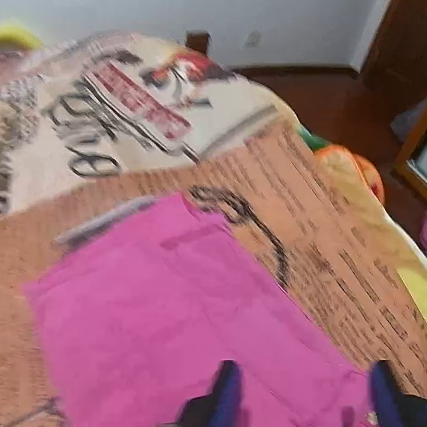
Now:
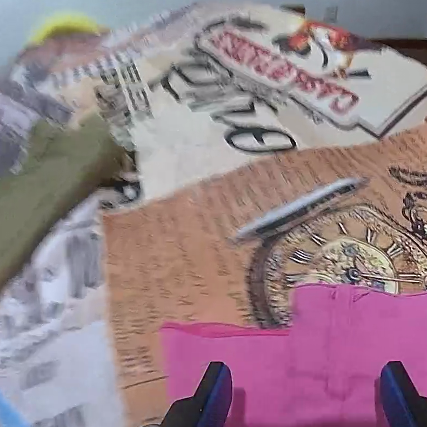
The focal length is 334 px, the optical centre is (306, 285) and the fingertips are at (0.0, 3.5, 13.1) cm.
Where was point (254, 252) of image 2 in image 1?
[64, 253]
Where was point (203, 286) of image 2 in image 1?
[27, 276]
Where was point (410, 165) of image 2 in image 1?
[213, 183]
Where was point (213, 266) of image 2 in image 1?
[37, 262]
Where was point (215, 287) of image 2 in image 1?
[32, 277]
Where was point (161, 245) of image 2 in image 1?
[10, 246]
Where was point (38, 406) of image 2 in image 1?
out of view
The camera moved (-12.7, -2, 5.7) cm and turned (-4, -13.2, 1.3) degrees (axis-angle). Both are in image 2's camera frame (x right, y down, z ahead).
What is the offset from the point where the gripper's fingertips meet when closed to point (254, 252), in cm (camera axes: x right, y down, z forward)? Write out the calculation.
In image 1: (64, 253)
Lens distortion: too large to triangulate
Depth by eye ≈ 23.5 cm
Right of the camera = (x − centre x) × depth / focal length = (254 − 306) × 23.5 / 334 = -3.7 cm
Down from the camera = (y − centre y) × depth / focal length = (252 − 285) × 23.5 / 334 = -2.3 cm
From the fingertips = (right, down, depth) − fingertips = (-3.7, -2.3, 23.5) − (0.0, 3.5, 13.1) = (-3.7, -5.8, 10.4) cm
Would the fingertips close on that exact spot? no
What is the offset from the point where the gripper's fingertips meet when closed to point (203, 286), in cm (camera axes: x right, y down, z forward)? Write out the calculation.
In image 1: (27, 276)
Lens distortion: too large to triangulate
Depth by eye ≈ 21.2 cm
Right of the camera ≈ -6.7 cm
Down from the camera ≈ 0.0 cm
From the fingertips = (right, down, depth) − fingertips = (-6.7, 0.0, 21.2) − (0.0, 3.5, 13.1) = (-6.7, -3.5, 8.1) cm
Would the fingertips close on that exact spot? no
